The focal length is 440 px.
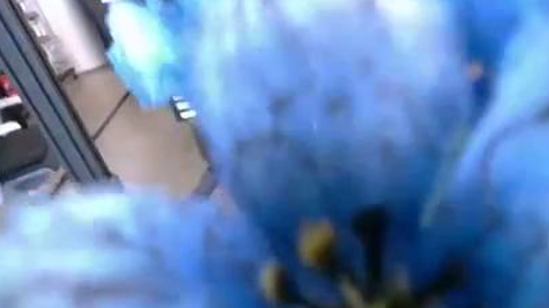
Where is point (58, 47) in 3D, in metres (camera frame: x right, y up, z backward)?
(-2.148, 1.057, -4.808)

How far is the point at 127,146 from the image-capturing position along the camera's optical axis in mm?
3506

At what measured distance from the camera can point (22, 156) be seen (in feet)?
7.953

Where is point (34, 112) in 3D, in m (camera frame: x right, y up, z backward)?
(-0.263, 0.044, -0.526)

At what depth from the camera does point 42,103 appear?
52.0cm

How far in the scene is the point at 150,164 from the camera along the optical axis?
3.162m

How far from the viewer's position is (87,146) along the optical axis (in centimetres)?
54.9

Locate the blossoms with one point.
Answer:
(345, 216)

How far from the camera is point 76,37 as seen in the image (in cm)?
479.9

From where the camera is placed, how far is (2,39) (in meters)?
0.489

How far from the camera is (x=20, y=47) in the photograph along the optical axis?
0.496 metres
